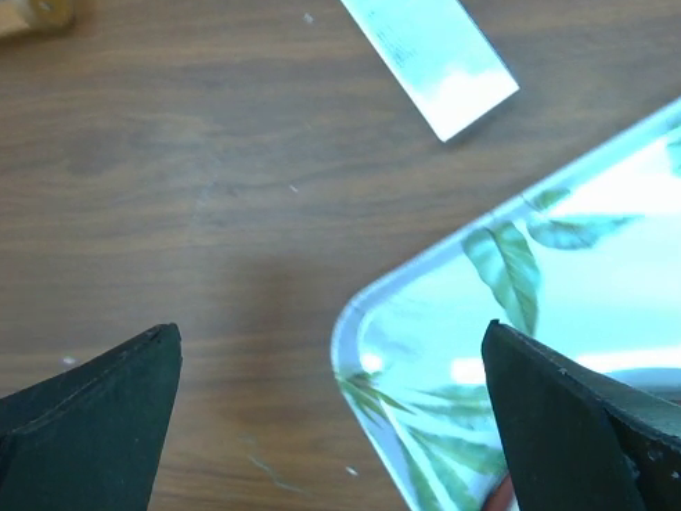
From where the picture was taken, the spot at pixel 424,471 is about 31.3 cm away.
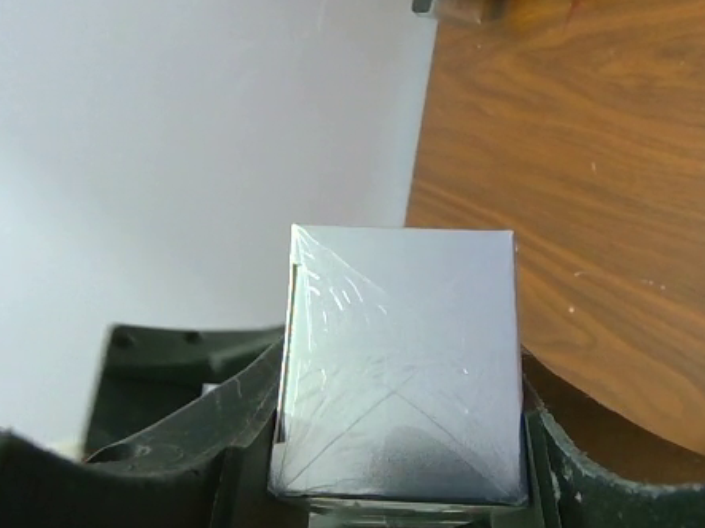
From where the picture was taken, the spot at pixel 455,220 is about 60.9 cm away.
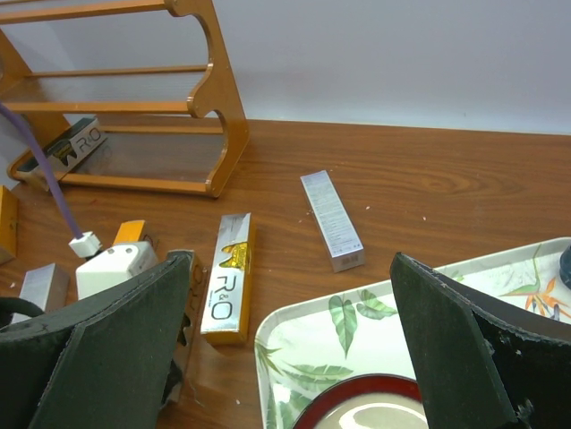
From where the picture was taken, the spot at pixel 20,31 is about 76.7 cm away.
